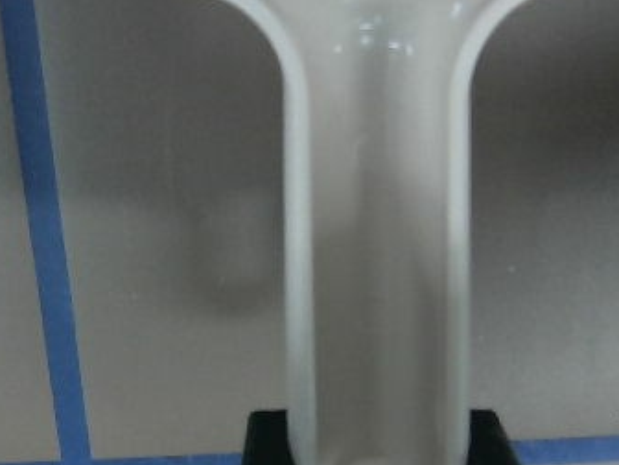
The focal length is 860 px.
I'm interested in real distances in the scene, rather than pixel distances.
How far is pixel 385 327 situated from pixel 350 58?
5.0 cm

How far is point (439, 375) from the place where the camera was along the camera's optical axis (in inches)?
5.97

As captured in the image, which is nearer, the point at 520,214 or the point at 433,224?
the point at 433,224

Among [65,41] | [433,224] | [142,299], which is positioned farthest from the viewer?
[142,299]

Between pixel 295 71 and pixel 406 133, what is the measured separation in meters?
0.024

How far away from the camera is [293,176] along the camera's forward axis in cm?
15.0

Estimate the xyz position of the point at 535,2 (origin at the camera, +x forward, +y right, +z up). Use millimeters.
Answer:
(244, 64, 65)

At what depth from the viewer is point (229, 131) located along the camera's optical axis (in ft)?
0.827

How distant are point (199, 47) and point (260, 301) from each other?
7.8 cm

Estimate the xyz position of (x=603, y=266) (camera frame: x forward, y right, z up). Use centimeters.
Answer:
(26.6, 9.1, -1.1)

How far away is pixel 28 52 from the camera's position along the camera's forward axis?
0.804 ft

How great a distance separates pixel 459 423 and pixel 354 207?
0.043m

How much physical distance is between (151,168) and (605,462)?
0.175 metres

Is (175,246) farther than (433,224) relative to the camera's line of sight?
Yes

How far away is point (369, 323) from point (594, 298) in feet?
0.438

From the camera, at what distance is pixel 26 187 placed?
0.838 feet

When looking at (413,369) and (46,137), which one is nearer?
(413,369)

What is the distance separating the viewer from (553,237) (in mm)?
263

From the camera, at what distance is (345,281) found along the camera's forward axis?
0.520 feet

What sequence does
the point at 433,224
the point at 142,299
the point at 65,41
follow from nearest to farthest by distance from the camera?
1. the point at 433,224
2. the point at 65,41
3. the point at 142,299

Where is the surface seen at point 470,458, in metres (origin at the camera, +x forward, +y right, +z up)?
(0.138, 0.026, -0.036)

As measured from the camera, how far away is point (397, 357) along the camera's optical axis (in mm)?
159

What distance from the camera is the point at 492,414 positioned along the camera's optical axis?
149mm
